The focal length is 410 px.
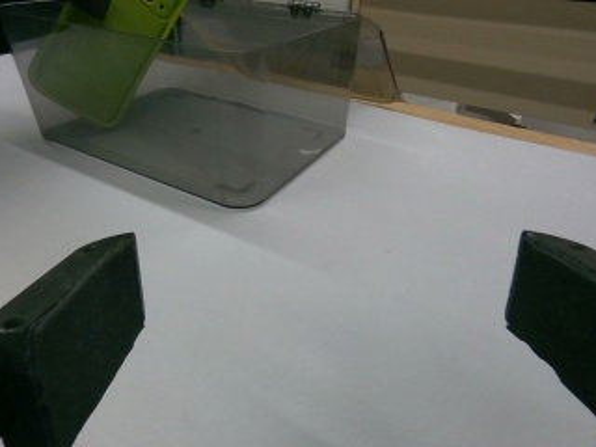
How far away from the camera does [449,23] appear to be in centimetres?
126.3

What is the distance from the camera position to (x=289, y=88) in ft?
0.82

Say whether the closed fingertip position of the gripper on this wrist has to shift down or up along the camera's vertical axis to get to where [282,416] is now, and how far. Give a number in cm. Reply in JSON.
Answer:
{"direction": "down", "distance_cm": 6.6}

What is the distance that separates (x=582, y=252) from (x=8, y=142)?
39.3 centimetres

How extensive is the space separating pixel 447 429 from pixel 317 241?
0.392 ft

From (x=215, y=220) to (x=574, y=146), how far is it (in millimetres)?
377

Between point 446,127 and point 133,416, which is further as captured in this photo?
point 446,127

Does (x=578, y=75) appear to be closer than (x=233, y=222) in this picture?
No

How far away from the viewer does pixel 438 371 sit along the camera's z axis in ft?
0.56

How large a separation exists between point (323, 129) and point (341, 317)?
16.9 centimetres

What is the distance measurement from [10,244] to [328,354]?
188 mm

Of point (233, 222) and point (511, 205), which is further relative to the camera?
point (511, 205)

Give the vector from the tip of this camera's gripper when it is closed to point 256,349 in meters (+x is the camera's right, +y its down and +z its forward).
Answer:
(-0.025, 0.048, 0.063)

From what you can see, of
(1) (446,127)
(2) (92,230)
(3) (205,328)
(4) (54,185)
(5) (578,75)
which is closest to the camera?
(3) (205,328)

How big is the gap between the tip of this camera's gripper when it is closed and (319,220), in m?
0.14

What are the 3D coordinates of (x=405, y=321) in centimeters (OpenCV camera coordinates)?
(5.1, 4.6, 19.3)

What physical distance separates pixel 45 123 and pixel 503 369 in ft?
1.18

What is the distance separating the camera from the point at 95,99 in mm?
272

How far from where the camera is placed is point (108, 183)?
281 mm

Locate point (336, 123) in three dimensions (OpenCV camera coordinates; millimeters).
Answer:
(31, -82, 333)

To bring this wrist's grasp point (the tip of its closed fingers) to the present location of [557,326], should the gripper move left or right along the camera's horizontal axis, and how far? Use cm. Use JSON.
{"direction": "right", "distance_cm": 4.6}

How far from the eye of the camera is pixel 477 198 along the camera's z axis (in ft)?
0.94

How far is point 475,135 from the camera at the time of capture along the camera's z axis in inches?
14.88

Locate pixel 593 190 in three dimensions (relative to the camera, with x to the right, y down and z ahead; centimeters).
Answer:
(21.8, -2.4, 30.1)

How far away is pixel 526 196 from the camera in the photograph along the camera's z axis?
291 mm

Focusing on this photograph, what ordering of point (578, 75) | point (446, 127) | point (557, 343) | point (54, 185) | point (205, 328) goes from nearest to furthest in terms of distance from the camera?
1. point (557, 343)
2. point (205, 328)
3. point (54, 185)
4. point (446, 127)
5. point (578, 75)

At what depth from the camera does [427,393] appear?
0.16 m
